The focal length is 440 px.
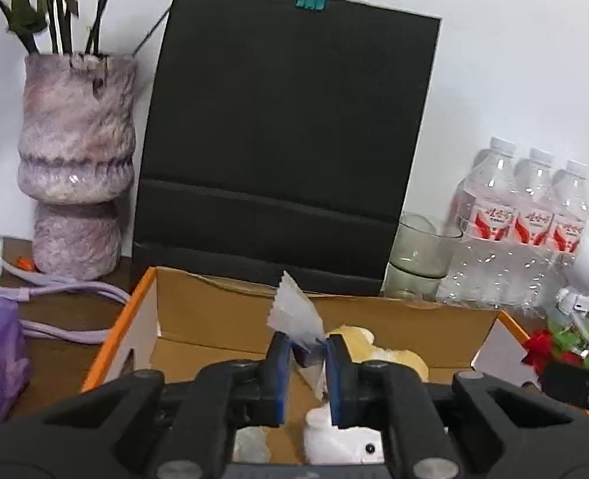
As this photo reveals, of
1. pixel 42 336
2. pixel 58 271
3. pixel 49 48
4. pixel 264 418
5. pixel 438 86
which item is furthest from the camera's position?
pixel 438 86

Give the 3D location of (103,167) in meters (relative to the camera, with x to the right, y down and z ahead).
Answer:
(-0.193, -0.072, 0.406)

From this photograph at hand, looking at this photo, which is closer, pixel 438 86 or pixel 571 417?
pixel 571 417

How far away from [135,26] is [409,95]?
12.75 inches

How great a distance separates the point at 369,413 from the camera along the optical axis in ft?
0.317

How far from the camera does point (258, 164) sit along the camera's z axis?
405mm

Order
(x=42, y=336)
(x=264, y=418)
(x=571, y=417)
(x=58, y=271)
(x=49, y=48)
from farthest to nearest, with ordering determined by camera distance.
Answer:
(x=58, y=271)
(x=49, y=48)
(x=42, y=336)
(x=264, y=418)
(x=571, y=417)

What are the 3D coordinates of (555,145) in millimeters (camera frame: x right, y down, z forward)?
(358, -129, 515)

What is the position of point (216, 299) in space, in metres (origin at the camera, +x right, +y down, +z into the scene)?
(-0.067, 0.051, 0.369)

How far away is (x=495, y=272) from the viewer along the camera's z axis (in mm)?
526

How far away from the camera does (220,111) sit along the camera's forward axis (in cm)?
38.8

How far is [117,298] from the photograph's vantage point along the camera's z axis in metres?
0.419

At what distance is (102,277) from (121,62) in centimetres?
23.4

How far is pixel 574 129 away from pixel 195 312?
1.778 feet

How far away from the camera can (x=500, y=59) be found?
474 mm

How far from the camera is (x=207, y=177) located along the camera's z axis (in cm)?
40.5

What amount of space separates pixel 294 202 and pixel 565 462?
0.373 metres

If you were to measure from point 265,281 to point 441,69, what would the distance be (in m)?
0.326

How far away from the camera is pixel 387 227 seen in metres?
0.418

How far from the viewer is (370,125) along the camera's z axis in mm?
391

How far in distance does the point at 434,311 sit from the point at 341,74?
0.769 ft

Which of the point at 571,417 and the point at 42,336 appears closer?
the point at 571,417

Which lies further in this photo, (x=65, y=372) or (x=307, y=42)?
(x=307, y=42)
